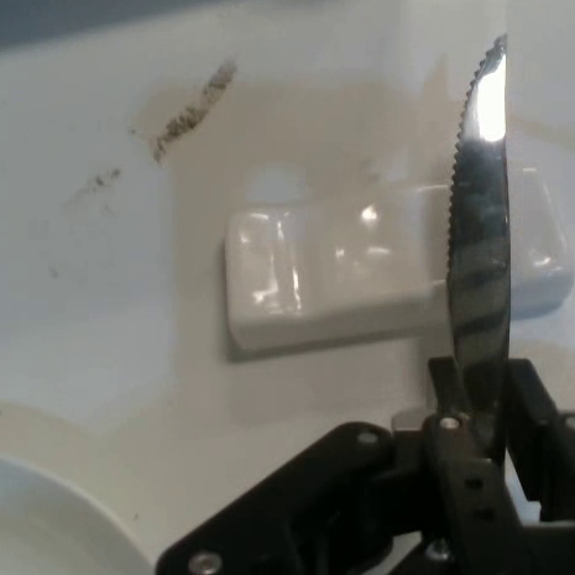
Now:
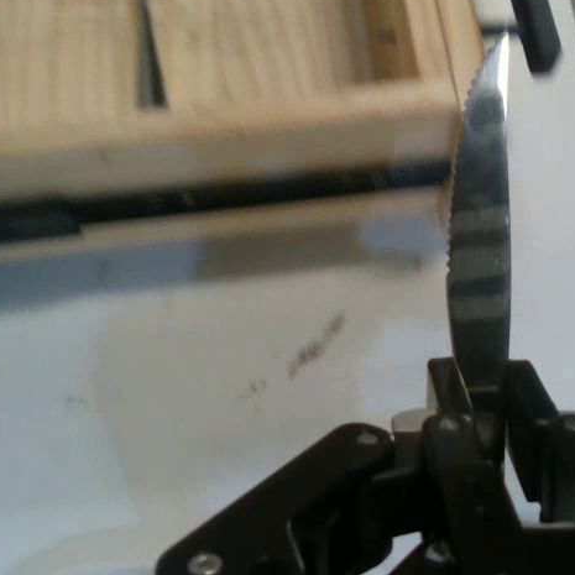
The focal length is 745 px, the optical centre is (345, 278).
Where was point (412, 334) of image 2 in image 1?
[340, 79]
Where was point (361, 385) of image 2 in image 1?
[268, 159]
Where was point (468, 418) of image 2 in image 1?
on the gripper
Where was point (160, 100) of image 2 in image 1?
out of view
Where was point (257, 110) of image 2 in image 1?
out of view
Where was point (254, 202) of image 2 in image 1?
out of view
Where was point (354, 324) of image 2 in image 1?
[249, 75]
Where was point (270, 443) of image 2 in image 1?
[132, 257]
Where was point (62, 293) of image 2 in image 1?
out of view
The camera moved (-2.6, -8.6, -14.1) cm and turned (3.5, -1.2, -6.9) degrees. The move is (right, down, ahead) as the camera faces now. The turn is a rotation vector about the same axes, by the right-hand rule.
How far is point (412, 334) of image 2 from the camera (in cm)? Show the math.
In image 1: (340, 79)
Lens distortion: small
Without the rotation = (340, 79) rotated by (-3.5, 1.2, 6.9) degrees = (376, 129)
Disparity in y = 129 - 334 = -205 px
Pixels from centre = 129 - 278 = -149 px
Depth = (focal length * move down - pixels from centre * move ahead) / disparity = (745 * (-8.6) - (-149) * (-14.1)) / (-205) = (-6407 - 2100.9) / (-205) = -8507.9 / (-205) = 41.5 cm
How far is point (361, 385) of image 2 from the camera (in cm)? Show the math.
In image 1: (268, 159)
Lens distortion: small
Without the rotation = (268, 159) rotated by (-3.5, 1.2, 6.9) degrees = (296, 198)
Disparity in y = 198 - 385 = -187 px
Pixels from centre = 198 - 278 = -80 px
Depth = (focal length * move down - pixels from centre * move ahead) / disparity = (745 * (-8.6) - (-80) * (-14.1)) / (-187) = (-6407 - 1128) / (-187) = -7535 / (-187) = 40.3 cm
